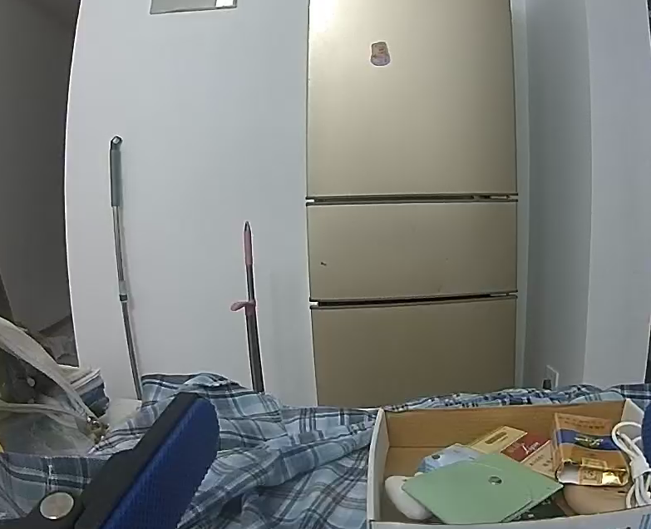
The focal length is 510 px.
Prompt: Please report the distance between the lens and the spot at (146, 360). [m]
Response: 1.79

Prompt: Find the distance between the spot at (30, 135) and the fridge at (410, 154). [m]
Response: 3.10

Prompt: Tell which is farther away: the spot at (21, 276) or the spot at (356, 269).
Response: spot at (21, 276)

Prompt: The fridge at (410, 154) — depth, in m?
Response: 1.20

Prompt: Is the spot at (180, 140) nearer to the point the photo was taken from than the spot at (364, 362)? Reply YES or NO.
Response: NO

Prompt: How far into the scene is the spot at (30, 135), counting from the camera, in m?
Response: 3.13

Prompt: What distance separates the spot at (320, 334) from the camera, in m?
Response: 1.25

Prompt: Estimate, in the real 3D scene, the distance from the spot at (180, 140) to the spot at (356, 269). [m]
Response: 0.86

